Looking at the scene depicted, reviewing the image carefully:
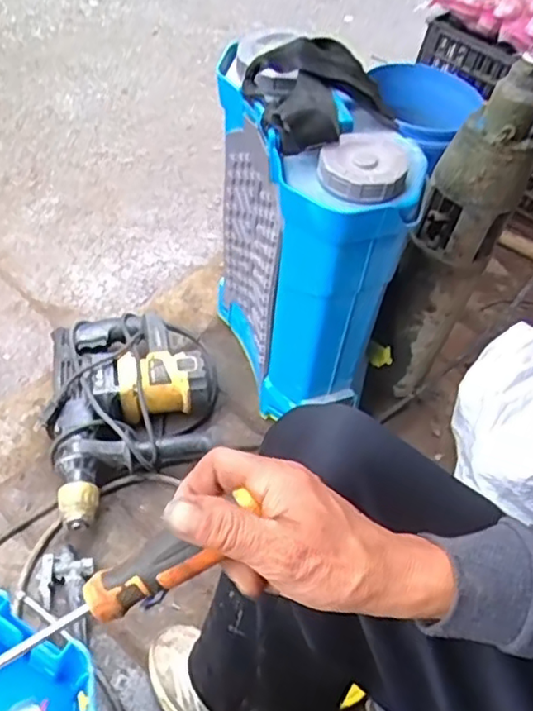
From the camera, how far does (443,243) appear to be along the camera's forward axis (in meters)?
0.943

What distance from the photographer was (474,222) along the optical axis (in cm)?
86.2

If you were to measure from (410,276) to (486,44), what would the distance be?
2.568 feet

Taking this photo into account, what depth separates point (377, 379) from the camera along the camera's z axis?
1.092 metres

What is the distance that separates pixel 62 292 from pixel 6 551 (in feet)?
2.494

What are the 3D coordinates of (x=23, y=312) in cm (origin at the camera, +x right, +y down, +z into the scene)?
(-54.8, -9.5, 142.2)

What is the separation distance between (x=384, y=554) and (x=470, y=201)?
621 millimetres

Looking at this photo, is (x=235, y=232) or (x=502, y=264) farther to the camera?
(x=502, y=264)

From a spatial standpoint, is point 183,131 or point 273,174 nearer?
point 273,174

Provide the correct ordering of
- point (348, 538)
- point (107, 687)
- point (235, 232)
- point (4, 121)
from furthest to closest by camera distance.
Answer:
point (4, 121) > point (235, 232) > point (107, 687) > point (348, 538)

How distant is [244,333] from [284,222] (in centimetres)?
39.9

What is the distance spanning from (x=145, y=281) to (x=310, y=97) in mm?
865

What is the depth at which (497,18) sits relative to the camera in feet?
4.604

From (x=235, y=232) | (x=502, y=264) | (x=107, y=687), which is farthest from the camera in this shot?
(x=502, y=264)

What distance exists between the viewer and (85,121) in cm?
204.0

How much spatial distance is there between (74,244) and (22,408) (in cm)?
68.8

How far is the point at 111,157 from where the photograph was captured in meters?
1.932

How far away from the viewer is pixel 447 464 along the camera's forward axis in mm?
1041

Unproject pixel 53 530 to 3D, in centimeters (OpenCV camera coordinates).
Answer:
(-30.9, 25.3, 89.6)

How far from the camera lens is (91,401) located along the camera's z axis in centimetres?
94.7

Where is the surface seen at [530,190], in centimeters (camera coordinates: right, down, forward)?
(57.6, -35.8, 142.9)

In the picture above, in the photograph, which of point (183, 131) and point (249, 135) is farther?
point (183, 131)

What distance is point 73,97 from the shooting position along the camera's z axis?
7.020ft
